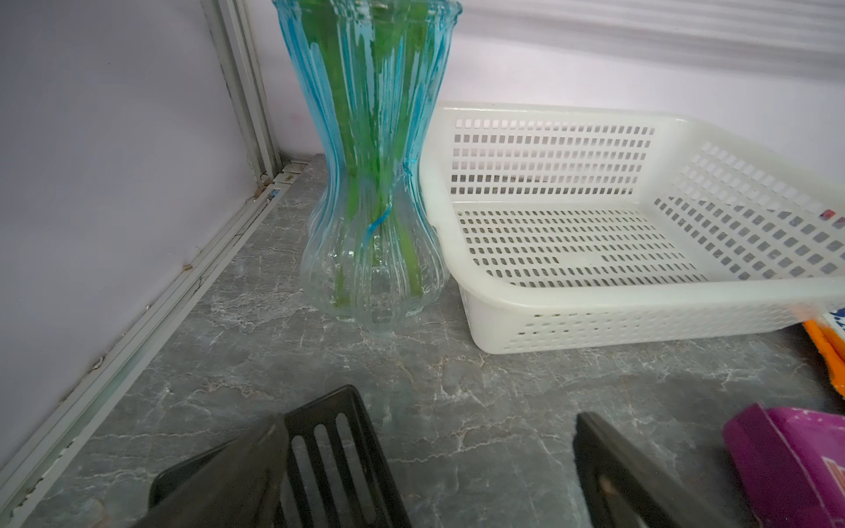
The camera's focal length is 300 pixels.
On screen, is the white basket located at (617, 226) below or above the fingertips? Above.
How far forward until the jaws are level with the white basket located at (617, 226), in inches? Approx. 11.4in.
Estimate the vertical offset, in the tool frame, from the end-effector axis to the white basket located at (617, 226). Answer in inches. Down by 1.8in.
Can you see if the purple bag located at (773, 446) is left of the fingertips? No.
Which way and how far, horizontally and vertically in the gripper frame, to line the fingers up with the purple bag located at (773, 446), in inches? Right by 7.0in, then down by 2.4in.
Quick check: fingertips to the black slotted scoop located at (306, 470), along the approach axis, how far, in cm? Approx. 3.0cm.
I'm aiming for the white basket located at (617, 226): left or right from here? Right.
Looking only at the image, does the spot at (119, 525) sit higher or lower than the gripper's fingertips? Lower.
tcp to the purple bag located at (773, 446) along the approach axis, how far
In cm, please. Approx. 3.3cm.
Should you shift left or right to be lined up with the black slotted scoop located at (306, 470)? Left.
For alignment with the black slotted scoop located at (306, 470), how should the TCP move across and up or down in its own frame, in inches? Left by 2.5in, then down by 2.9in.
